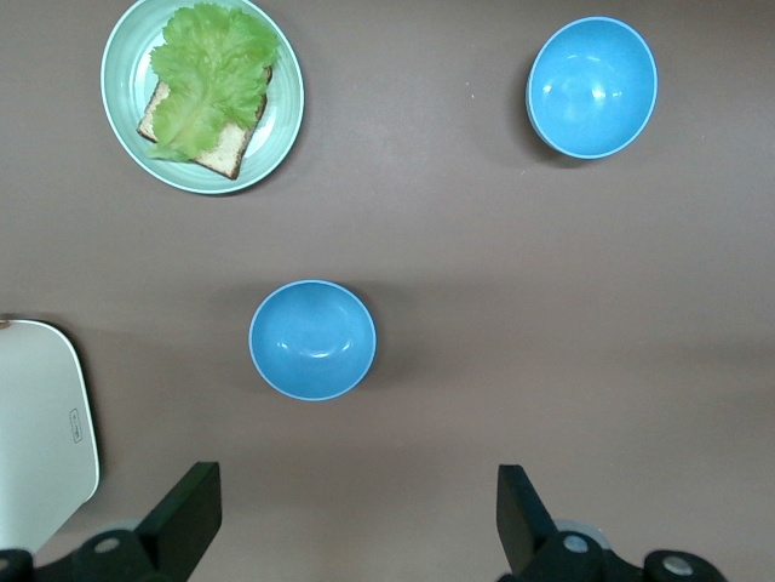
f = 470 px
To sit in the horizontal centre of the image, should the green bowl at (127, 79) move right or left?
1: left 2: right
-> 2
Imagine sliding the blue bowl at (590, 97) to where the green bowl at (127, 79) is: how far left/right, up/down and forward/back does it go, by the camera's axes?
1: 49.0cm right / 0.4cm up / 3.6cm back 2: 49.0cm left / 0.4cm up / 3.6cm back
-> 2
Fingers open to 5cm. Is the blue bowl at (590, 97) too wide for them?
1: No 2: Yes
-> 2
